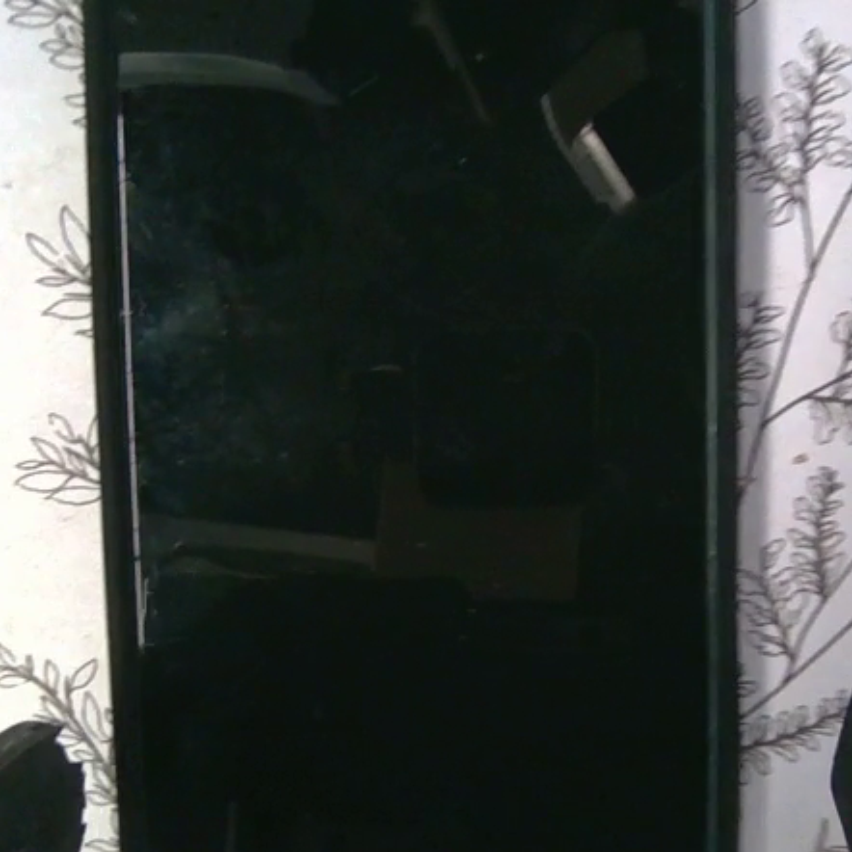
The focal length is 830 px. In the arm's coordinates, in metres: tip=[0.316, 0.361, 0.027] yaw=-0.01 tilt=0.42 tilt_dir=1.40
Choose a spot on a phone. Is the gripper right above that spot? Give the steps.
Phone: pixel (405, 351)
Going straight down, the gripper lands at: (469, 726)
Gap right in the picture ~ -0.007 m
Gap up in the picture ~ 0.049 m
Picture right, in the arm's axes = (cos(yaw), sin(yaw)) = (cos(-0.01), sin(-0.01)) = (1.000, -0.010)
Picture up, in the arm's axes = (-sin(yaw), cos(yaw)) = (0.010, 1.000)
Move = gap right * picture right + gap up * picture up = -0.007 * (1.000, -0.010) + 0.049 * (0.010, 1.000) = (-0.007, 0.049) m
New position = tip + move = (0.316, 0.361) + (-0.007, 0.049) = (0.309, 0.410) m
Length of the move = sqrt((-0.007)**2 + 0.049**2) = 0.049 m
Lined up (within 0.02 m)? 0.049 >= 0.02, so no
